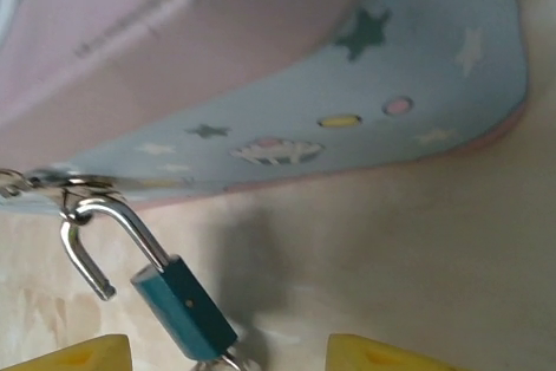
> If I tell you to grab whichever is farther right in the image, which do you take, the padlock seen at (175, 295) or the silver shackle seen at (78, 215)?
the padlock
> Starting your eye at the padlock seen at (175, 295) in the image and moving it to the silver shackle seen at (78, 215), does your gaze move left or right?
left
